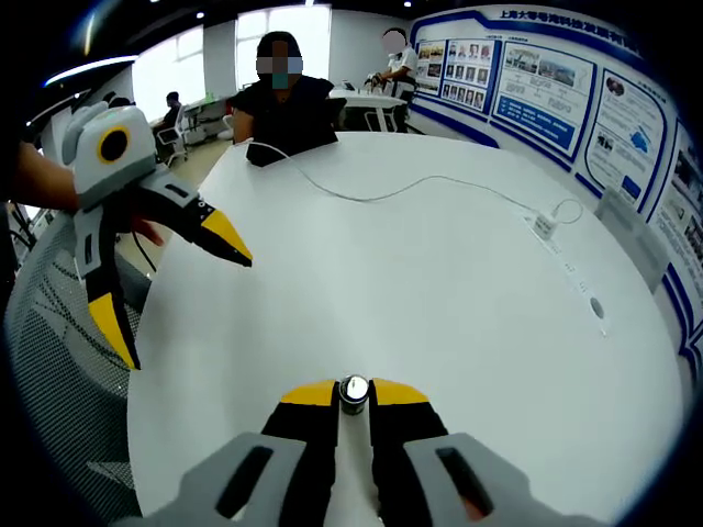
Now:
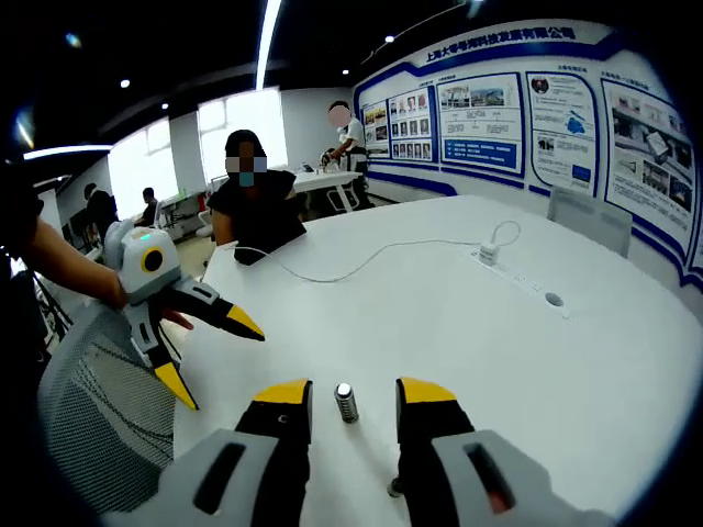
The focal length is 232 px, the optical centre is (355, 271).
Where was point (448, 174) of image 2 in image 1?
[496, 129]
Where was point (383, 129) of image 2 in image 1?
[437, 67]
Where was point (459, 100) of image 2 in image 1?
[526, 64]
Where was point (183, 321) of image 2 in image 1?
[154, 233]
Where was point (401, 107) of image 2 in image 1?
[461, 50]
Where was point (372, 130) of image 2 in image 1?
[425, 65]
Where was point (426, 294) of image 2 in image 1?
[476, 249]
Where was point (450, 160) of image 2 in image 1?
[502, 117]
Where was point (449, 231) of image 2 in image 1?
[502, 184]
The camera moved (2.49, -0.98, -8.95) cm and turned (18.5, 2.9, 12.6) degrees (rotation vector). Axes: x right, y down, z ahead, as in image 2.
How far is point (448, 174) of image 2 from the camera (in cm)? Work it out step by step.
Match in image 1: (496, 129)
Lens distortion: too large to triangulate
Depth by eye ≈ 254.2 cm
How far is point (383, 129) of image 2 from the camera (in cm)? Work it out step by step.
Match in image 1: (437, 67)
Lens distortion: too large to triangulate
Depth by eye ≈ 341.8 cm
